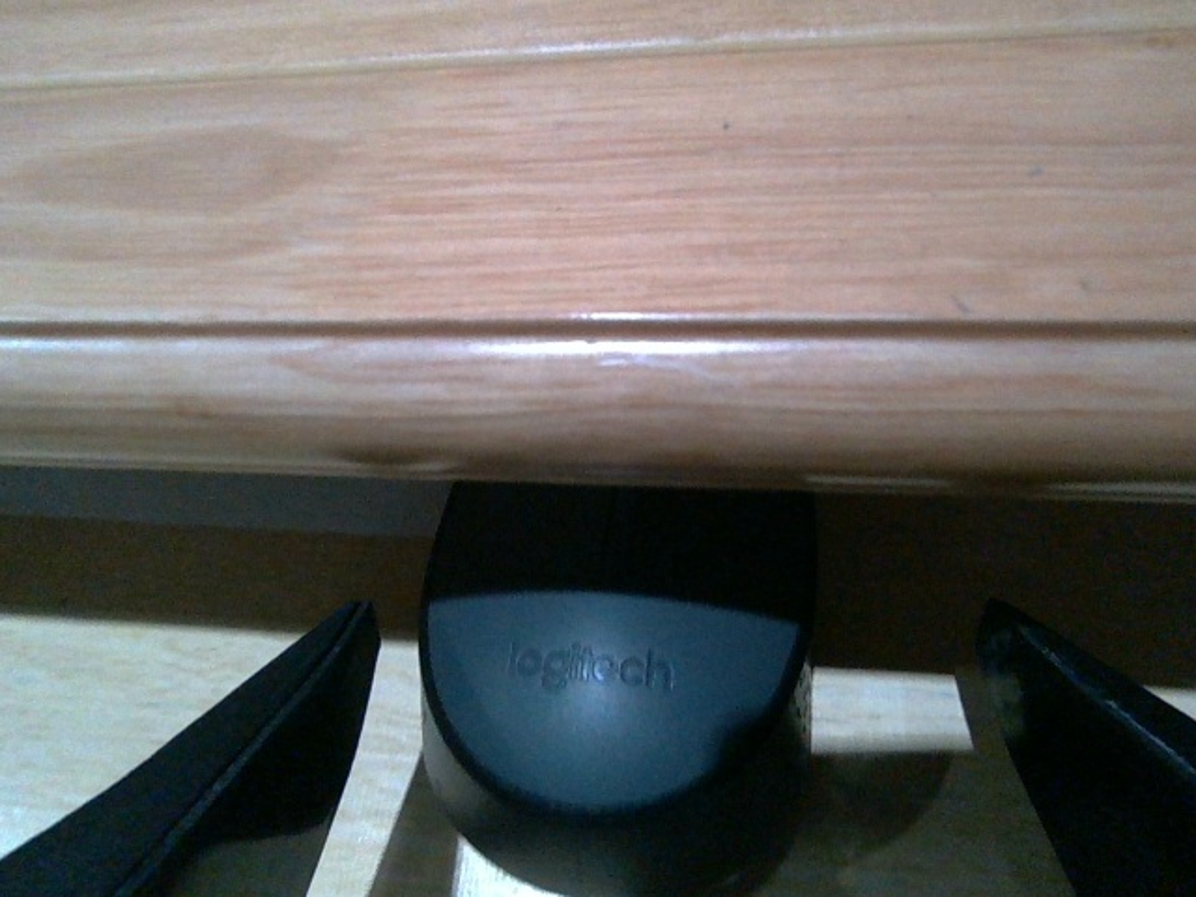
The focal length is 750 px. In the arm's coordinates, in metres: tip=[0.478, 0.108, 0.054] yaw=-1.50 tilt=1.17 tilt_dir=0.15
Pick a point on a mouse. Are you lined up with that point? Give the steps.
Mouse: pixel (615, 690)
Where the gripper would land if lowered straight down: (657, 624)
Error right in the image ≈ -0.006 m
Error up in the image ≈ -0.009 m
Image right, in the arm's axes = (cos(yaw), sin(yaw)) = (cos(-1.50), sin(-1.50)) = (0.071, -0.997)
Image up, in the arm's axes = (-sin(yaw), cos(yaw)) = (0.997, 0.071)
Move = error right × image right + error up × image up = -0.006 × (0.071, -0.997) + (-0.009) × (0.997, 0.071) = (-0.009, 0.005) m
Target = tip + move = (0.478, 0.108) + (-0.009, 0.005) = (0.469, 0.113) m
Length of the move = √((-0.009)² + 0.005²) = 0.010 m
Lined up (within 0.02 m)? 0.010 < 0.02, so yes
